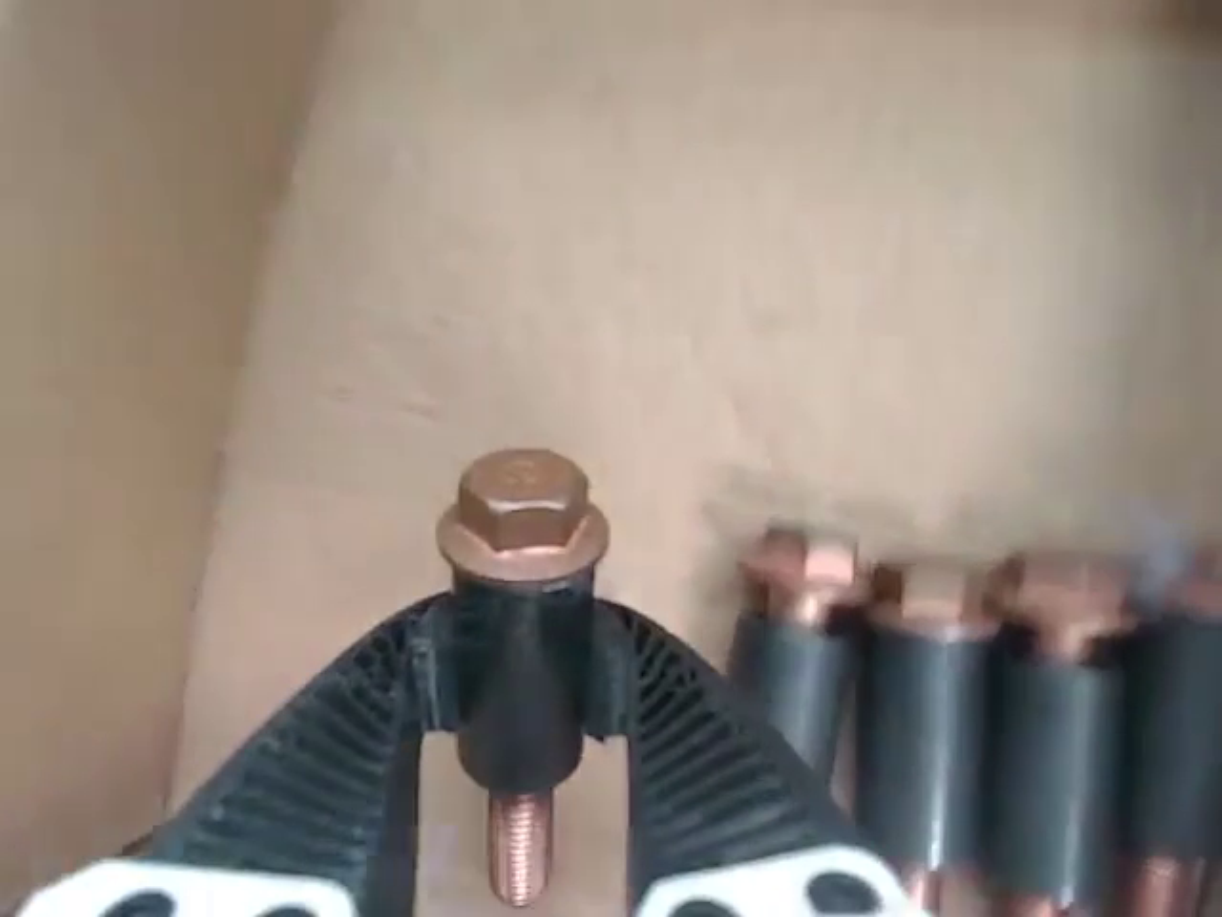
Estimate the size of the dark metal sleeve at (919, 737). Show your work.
True size: about 3.5 cm
Edges: (913, 863), (925, 636)
Apparent size = sqrt((925 - 913)^2 + (863 - 636)^2) = 227 px
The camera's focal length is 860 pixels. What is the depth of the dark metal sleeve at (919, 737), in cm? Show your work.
Depth = focal length * true size / apparent size = 860 * 3.5 / 227 = 13.3 cm
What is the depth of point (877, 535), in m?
0.153
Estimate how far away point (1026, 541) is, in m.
0.149
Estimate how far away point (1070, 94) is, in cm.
15.1
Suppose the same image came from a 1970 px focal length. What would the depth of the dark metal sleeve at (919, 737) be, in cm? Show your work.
Depth = focal length * true size / apparent size = 1970 * 3.5 / 227 = 30.4 cm
